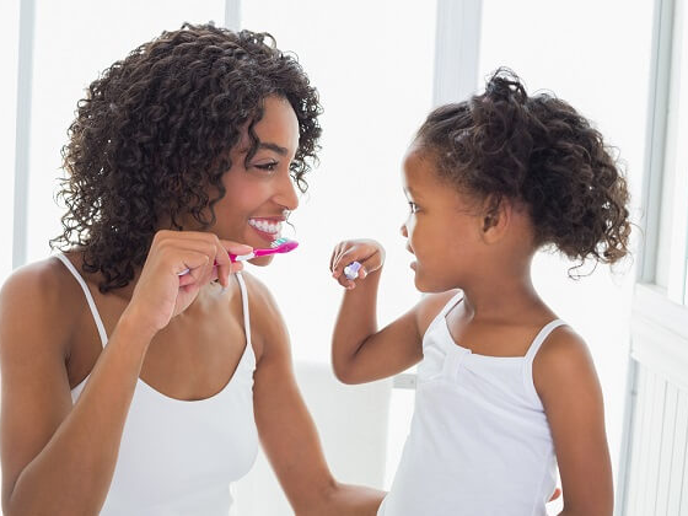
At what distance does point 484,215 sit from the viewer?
1.16 meters

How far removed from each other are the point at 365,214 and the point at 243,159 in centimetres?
87

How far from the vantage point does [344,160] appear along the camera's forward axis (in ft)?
6.44

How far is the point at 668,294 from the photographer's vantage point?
5.21 ft

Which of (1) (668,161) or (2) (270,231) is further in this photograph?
(1) (668,161)

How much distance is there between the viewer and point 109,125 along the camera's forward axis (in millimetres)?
1111

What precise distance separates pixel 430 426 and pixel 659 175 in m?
0.99

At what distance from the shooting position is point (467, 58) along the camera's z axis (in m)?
1.88

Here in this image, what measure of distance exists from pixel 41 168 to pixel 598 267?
1.37 meters

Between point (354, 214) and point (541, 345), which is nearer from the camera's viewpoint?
point (541, 345)

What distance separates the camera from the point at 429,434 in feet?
3.85

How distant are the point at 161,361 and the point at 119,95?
0.37 m

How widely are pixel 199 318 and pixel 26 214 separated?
0.96 meters

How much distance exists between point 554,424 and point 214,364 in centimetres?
48

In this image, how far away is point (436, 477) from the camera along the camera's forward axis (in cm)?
114

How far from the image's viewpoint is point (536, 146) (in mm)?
1135

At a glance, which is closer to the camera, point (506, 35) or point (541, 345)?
point (541, 345)

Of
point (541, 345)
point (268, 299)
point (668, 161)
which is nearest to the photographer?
point (541, 345)

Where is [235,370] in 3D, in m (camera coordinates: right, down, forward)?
(-0.16, 0.16, 1.21)

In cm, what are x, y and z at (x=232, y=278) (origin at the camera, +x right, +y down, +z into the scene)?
(-18, 3, 132)

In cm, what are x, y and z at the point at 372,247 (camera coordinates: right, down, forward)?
(4, -2, 128)

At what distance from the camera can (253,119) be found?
111 cm

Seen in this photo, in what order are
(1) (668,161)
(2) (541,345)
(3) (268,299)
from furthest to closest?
(1) (668,161) → (3) (268,299) → (2) (541,345)
